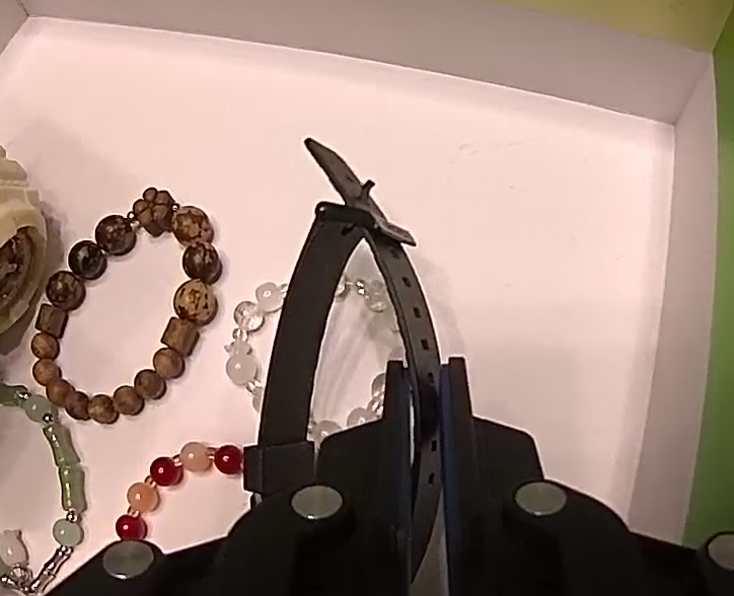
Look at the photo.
The spot at pixel (x=503, y=132) appears at a camera distance of 0.186 m.
The camera is separated from the spot at pixel (x=664, y=505) by 0.121 m.
In this image, the depth of the spot at pixel (x=520, y=229) is roughly 0.175 m.
In this image, the spot at pixel (x=105, y=339) is behind the spot at pixel (x=615, y=548) by roughly 0.104 m.
The spot at pixel (x=664, y=505) and the spot at pixel (x=105, y=339) are 0.154 m apart.
